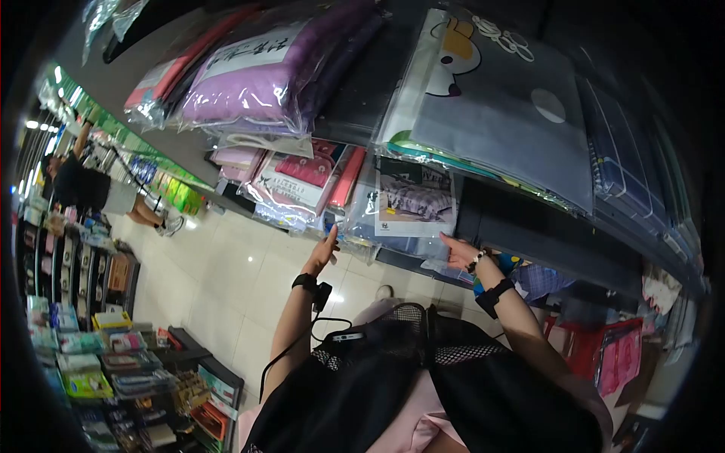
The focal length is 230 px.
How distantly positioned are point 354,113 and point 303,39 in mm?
136

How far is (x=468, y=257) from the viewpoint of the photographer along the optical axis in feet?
1.517

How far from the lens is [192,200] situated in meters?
1.226

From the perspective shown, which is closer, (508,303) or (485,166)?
(485,166)

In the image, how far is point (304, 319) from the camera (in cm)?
39.0

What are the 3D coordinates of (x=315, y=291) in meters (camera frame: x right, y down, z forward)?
(-0.106, 0.143, 0.470)

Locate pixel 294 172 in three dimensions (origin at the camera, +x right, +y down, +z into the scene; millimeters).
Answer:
(-184, -136, 578)

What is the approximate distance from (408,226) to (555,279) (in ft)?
2.018

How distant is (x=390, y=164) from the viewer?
58.0 centimetres

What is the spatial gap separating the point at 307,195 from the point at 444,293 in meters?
1.012

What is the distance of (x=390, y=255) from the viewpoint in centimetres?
117.4

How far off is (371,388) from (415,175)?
48.8cm

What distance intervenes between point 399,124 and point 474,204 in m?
0.390

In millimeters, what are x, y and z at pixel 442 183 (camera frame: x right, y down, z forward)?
(195, -103, 562)

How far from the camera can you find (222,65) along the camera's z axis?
0.770 feet

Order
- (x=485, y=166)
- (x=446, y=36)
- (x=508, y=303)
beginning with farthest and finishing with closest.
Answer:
(x=508, y=303) > (x=446, y=36) > (x=485, y=166)

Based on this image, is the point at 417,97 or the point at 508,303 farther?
the point at 508,303

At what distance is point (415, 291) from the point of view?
1.233m

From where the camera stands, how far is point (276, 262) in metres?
1.329

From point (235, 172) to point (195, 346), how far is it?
1.235m

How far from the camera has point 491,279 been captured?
401 millimetres

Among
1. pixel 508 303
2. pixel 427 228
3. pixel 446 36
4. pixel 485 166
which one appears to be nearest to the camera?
pixel 485 166

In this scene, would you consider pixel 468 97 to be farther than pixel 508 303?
No
